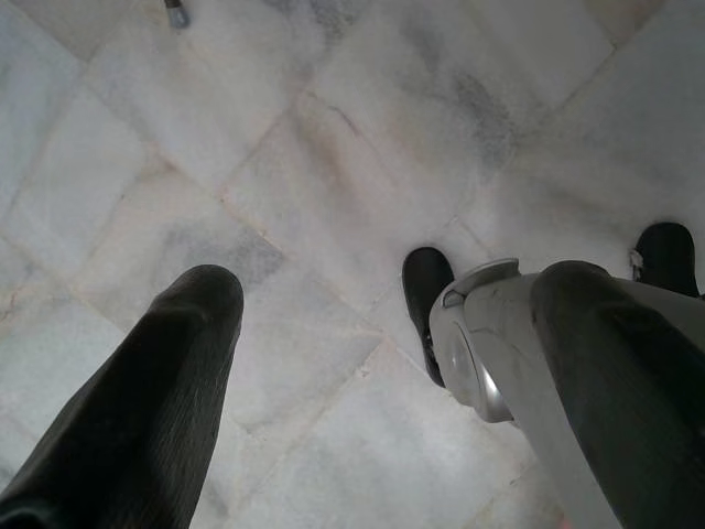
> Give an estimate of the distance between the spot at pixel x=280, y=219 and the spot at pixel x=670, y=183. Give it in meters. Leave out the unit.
0.507
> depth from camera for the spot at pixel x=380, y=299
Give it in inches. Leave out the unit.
24.1
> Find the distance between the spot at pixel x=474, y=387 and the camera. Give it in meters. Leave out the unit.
0.294
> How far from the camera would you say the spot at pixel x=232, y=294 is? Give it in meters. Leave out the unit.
0.094
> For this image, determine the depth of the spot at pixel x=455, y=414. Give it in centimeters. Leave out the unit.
61.4
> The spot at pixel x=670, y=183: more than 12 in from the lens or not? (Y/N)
Y
